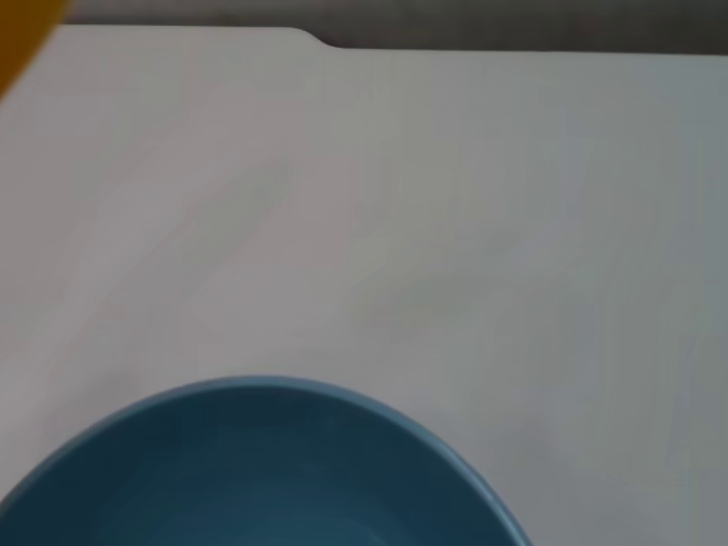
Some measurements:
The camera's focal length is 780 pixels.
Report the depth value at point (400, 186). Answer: 45.0 centimetres
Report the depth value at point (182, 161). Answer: 52.4 centimetres
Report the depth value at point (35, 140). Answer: 59.1 centimetres
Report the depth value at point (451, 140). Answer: 46.9 centimetres
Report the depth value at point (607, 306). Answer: 35.3 centimetres
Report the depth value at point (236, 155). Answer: 51.3 centimetres
